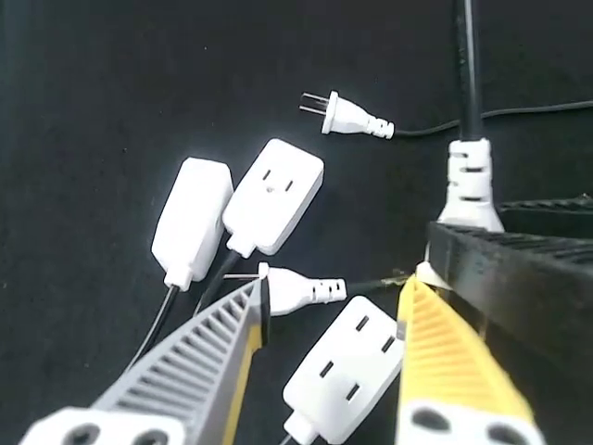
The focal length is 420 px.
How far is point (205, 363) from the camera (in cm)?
9.2
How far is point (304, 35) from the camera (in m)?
0.271
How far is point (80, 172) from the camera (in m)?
0.220
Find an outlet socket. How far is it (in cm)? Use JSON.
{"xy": [346, 375], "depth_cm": 16.4}
